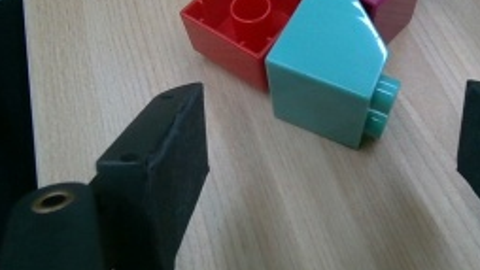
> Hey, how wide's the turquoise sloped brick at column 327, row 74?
3.4 cm
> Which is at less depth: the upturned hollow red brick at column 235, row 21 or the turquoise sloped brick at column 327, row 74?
the turquoise sloped brick
